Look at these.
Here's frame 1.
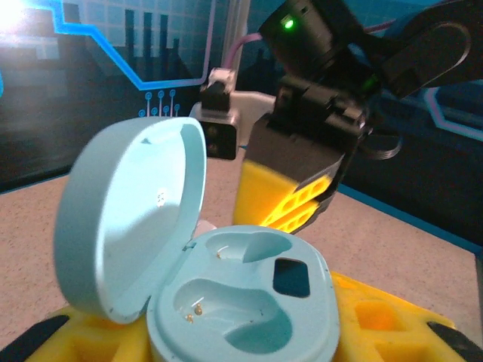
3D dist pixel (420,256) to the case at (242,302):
59.0cm.
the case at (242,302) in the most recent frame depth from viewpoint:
6.3cm.
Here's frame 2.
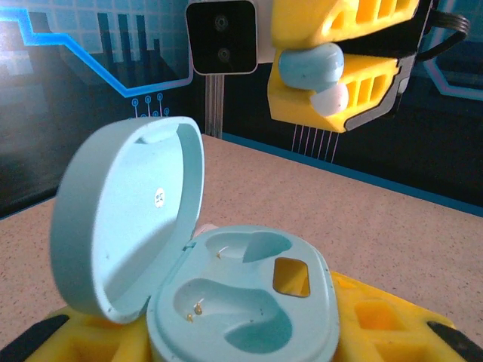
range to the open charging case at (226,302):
6.4cm.
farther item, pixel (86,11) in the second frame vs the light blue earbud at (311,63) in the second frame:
Pixel (86,11) in the second frame.
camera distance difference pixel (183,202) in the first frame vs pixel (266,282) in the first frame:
2.9cm.
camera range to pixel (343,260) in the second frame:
42.8cm.
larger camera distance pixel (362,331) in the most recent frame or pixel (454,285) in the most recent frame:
Pixel (454,285) in the most recent frame.
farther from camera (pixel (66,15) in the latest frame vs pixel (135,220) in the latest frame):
Pixel (66,15) in the latest frame.
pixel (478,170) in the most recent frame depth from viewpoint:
58.1cm.
